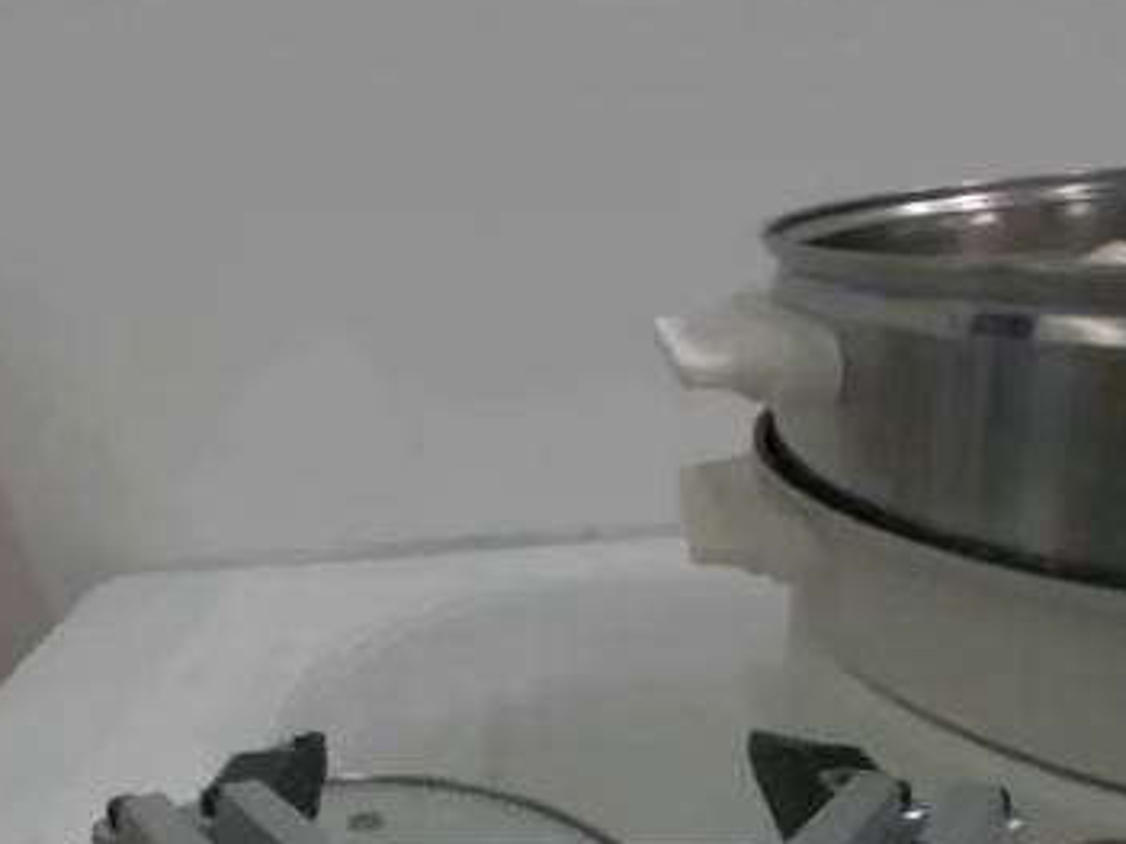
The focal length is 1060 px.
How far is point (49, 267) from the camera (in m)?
0.660
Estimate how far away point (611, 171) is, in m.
0.626
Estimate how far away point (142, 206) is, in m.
0.645
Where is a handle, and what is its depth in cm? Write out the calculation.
Location: (749, 348)
Opposite edges: (662, 348), (838, 348)
Apparent size = 838 - 662 = 176 px
Real size ~ 5.2 cm
Distance = focal length * real size / apparent size = 1060 * 5.2 / 176 = 31.3 cm
